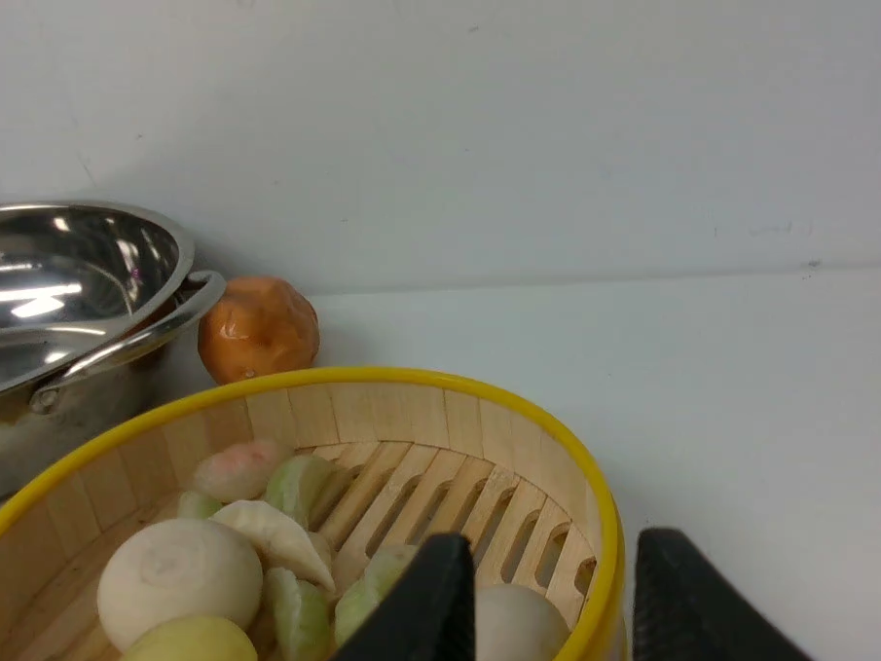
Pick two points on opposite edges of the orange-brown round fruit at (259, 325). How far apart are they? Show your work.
Physical size ≈ 6.3 cm
Edges: (198, 337), (317, 314)
Size in pixels = sqrt((317 - 198)^2 + (337 - 314)^2) = 121 px
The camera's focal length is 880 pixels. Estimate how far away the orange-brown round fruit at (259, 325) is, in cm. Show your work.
Depth = focal length * physical size / size in pixels = 880 * 6.3 / 121 = 45.8 cm
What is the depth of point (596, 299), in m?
0.550
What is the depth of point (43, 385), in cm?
37.9
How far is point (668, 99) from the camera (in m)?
0.506
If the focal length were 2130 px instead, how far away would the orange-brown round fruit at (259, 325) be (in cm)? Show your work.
Depth = focal length * physical size / size in pixels = 2130 * 6.3 / 121 = 110.9 cm
